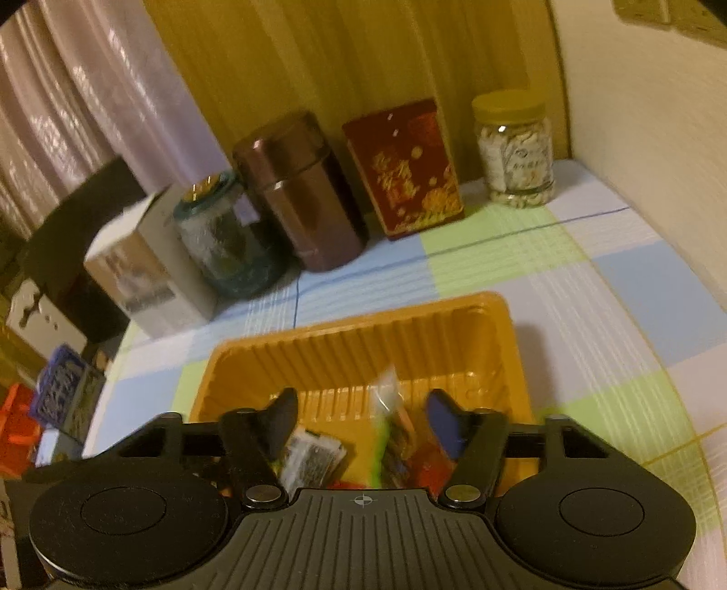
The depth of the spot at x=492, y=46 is 0.324 meters.
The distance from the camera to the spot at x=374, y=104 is 0.387 meters.
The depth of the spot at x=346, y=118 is 0.398 meters.
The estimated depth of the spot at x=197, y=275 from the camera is 0.453 meters.
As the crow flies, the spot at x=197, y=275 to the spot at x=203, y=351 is 0.114 meters.
